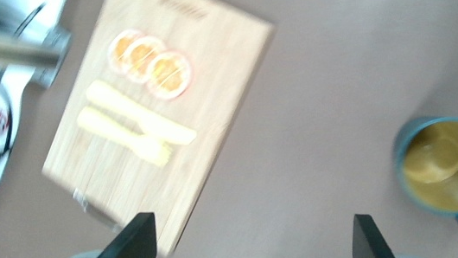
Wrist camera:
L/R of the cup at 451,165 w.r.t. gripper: Right
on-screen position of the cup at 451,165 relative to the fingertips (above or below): Above
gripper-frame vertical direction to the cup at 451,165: Down
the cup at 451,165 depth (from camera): 37 centimetres
